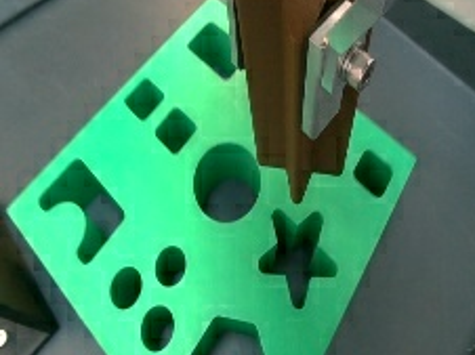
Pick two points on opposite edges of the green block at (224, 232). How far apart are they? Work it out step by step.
Physical span ~ 22.8 cm
Edge pixels: (97, 115), (333, 333)
Span in pixels = sqrt((333 - 97)**2 + (333 - 115)**2) = 321 px
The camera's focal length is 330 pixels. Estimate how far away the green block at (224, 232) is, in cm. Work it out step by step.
Depth = focal length * physical span / span in pixels = 330 * 22.8 / 321 = 23.4 cm
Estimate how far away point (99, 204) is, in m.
0.299
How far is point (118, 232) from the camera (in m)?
0.240
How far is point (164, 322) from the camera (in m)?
0.248
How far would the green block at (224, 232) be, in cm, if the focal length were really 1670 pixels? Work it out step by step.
Depth = focal length * physical span / span in pixels = 1670 * 22.8 / 321 = 118.6 cm
